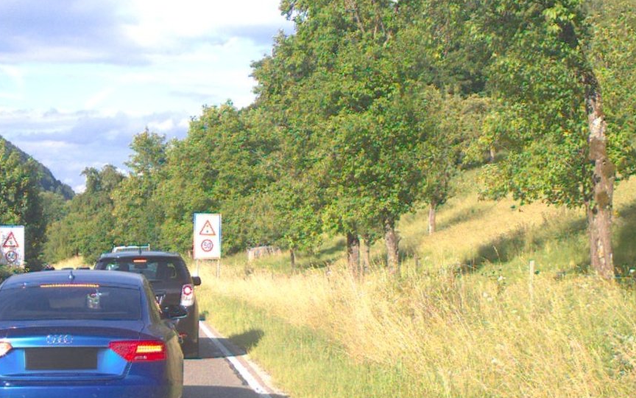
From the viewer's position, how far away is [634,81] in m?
29.7

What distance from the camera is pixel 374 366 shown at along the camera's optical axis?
531 inches

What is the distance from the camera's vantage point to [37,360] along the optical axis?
8306 mm

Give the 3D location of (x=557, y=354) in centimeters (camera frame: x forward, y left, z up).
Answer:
(1092, -213, -133)

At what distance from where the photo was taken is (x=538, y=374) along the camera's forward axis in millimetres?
10290

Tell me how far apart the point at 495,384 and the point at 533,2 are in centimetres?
775

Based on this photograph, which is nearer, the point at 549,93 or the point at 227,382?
the point at 227,382

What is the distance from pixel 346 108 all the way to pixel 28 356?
20968 mm

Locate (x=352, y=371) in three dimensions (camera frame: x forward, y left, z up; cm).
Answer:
(1387, -40, -190)

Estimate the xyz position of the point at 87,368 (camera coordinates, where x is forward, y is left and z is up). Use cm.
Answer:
(836, 164, -116)

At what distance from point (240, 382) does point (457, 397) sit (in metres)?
5.36

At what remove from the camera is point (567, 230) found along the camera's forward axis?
33.8 m

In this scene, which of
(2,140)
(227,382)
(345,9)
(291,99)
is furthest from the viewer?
(2,140)

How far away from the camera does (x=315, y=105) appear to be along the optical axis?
28777 mm

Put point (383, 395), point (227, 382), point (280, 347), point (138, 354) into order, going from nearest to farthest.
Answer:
point (138, 354) → point (383, 395) → point (227, 382) → point (280, 347)

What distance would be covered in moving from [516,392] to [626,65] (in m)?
21.3

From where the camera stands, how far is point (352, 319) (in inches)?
719

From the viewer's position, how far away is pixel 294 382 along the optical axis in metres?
13.6

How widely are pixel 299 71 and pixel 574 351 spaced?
23.8m

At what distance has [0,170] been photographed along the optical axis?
62.6m

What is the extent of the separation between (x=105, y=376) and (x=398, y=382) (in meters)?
4.52

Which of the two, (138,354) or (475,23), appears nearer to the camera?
(138,354)

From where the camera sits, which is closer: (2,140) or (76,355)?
(76,355)
